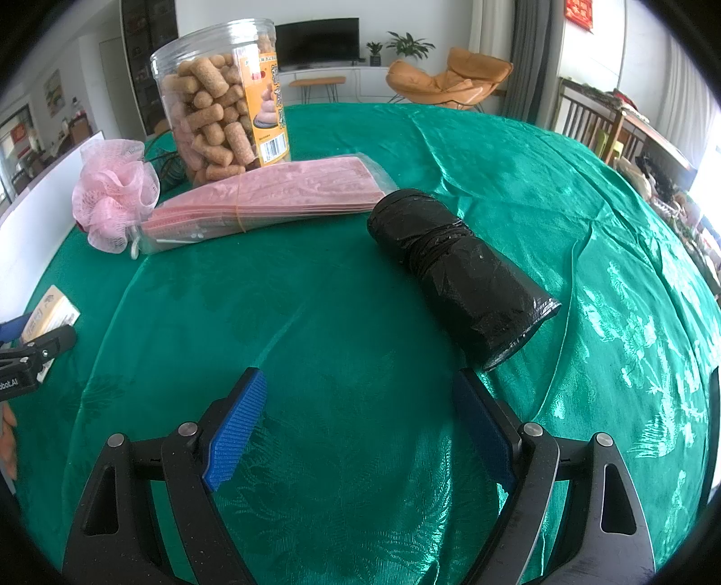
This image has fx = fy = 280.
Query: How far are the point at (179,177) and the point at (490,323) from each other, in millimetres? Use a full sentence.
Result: The distance separating the point at (179,177) and the point at (490,323) is roughly 319 millimetres.
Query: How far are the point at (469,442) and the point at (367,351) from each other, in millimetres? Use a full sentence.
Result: The distance separating the point at (469,442) and the point at (367,351) is roughly 62 millimetres.
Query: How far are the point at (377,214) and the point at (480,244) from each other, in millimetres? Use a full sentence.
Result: The distance separating the point at (377,214) and the point at (480,244) is roughly 61 millimetres.
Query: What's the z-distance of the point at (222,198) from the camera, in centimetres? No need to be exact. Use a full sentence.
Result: The point at (222,198) sits 17 centimetres from the camera.
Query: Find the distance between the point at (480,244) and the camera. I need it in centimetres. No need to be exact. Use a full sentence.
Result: The point at (480,244) lies at roughly 12 centimetres from the camera.
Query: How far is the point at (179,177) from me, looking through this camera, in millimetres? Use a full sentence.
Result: The z-distance from the camera to the point at (179,177) is 241 millimetres.
